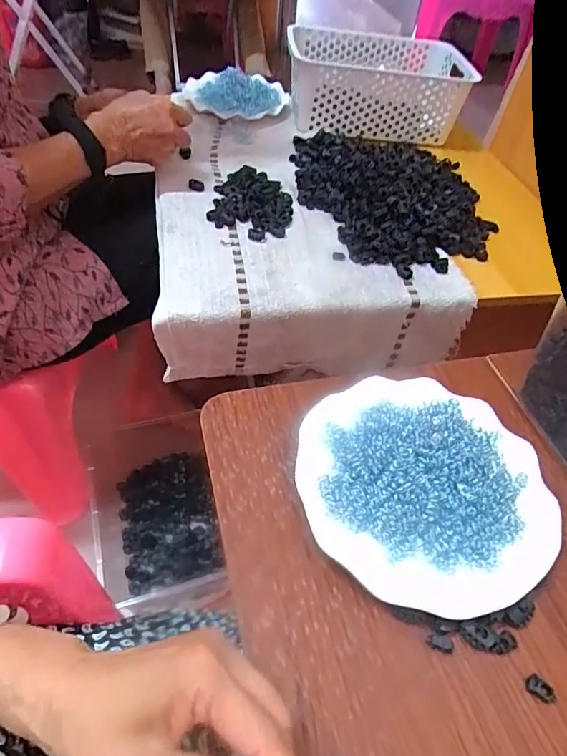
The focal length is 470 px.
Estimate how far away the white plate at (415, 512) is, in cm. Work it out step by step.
Edges: (299, 498), (556, 498)
Physical size ≈ 19.4 cm
Size in the image = 556 − 299 = 257 px
Distance = focal length × physical size ÷ size in the image = 470 × 19.4 ÷ 257 = 35.5 cm
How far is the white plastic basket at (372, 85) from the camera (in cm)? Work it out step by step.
Edges: (290, 57), (481, 78)
Physical size ≈ 35.9 cm
Size in the image = √((481 − 290)² + (78 − 57)²) = 192 px
Distance = focal length × physical size ÷ size in the image = 470 × 35.9 ÷ 192 = 87.9 cm
